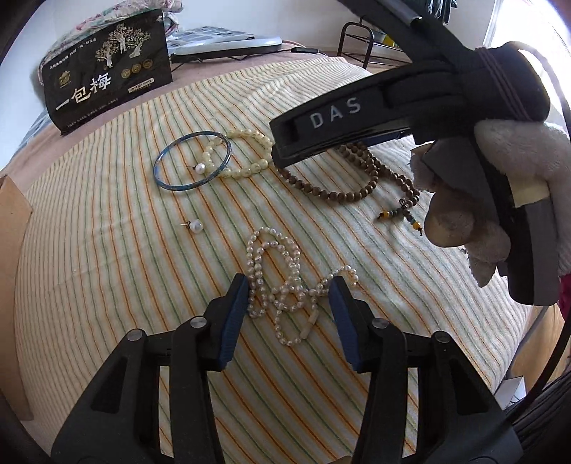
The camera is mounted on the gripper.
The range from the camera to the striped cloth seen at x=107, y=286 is 0.105 m.
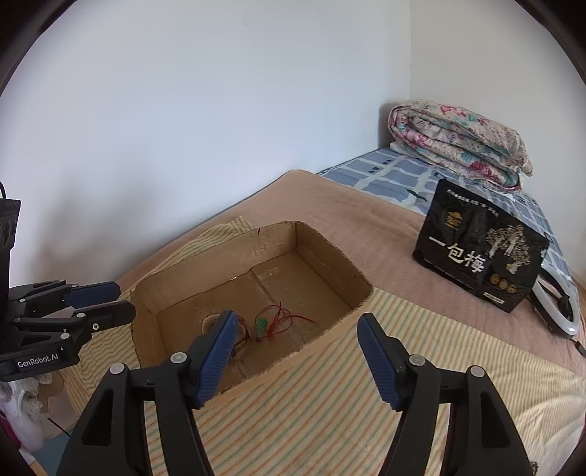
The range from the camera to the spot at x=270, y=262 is 0.343 m.
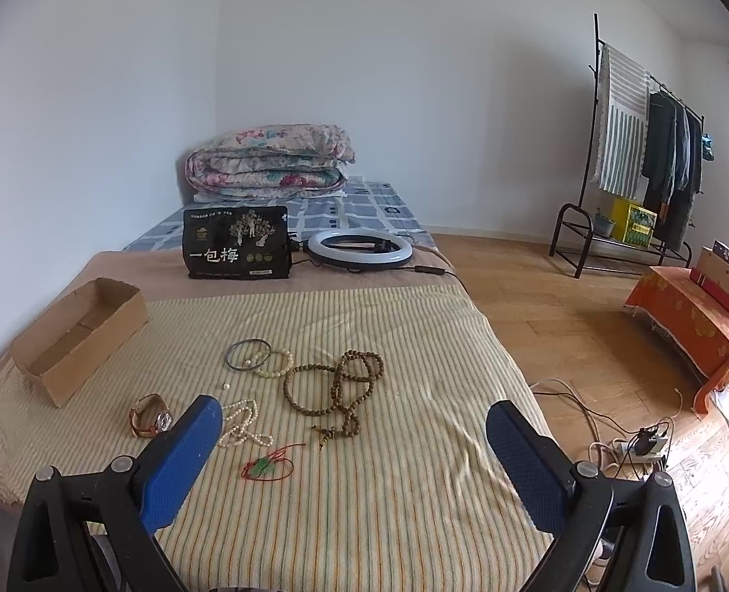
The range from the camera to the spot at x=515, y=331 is 1.118 m.
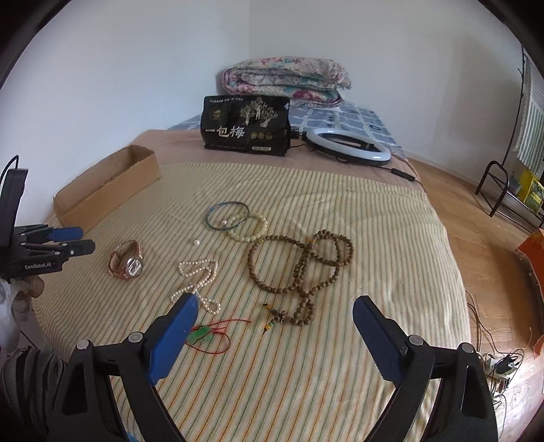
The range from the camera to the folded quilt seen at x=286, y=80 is 0.948 m.
